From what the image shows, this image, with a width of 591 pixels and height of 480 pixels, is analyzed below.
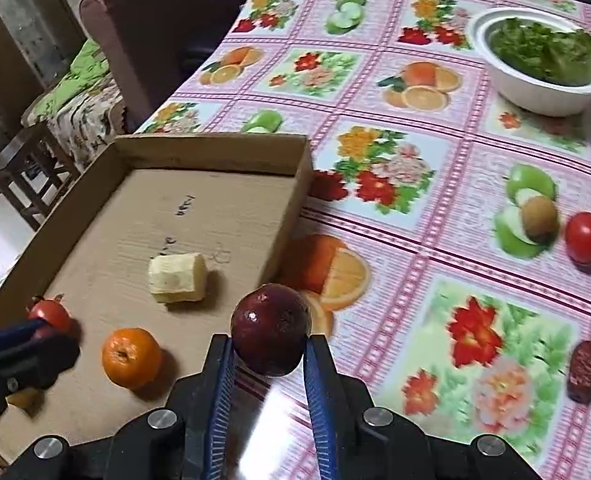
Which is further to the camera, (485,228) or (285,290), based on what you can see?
(485,228)

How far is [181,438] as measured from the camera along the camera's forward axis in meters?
0.073

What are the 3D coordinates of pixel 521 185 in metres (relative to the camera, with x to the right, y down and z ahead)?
(0.164, -0.040, 0.240)

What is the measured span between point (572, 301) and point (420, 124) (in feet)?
0.620

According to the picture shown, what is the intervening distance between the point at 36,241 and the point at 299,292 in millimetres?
222

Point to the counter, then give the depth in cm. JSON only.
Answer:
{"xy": [472, 317], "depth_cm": 19.4}

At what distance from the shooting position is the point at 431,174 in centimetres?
26.7

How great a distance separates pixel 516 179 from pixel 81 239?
359 mm

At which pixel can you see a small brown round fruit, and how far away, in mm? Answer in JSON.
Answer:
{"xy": [539, 216], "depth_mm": 202}

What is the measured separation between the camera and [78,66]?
1.912 metres

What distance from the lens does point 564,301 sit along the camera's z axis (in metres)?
0.182

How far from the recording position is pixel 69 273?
0.907ft

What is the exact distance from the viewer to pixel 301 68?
401mm

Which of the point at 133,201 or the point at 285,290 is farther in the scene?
the point at 133,201

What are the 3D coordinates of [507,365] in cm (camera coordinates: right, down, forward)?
(11.3, 6.5, 17.1)

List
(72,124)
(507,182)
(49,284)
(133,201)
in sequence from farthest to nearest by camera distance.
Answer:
(72,124) → (133,201) → (49,284) → (507,182)

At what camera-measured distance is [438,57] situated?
35.4 cm

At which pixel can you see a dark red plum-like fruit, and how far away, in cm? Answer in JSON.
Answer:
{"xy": [270, 330], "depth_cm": 11.1}

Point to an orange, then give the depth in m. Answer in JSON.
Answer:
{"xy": [132, 357], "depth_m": 0.184}

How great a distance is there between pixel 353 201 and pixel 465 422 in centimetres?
16.5

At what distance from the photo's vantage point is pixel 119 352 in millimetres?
184
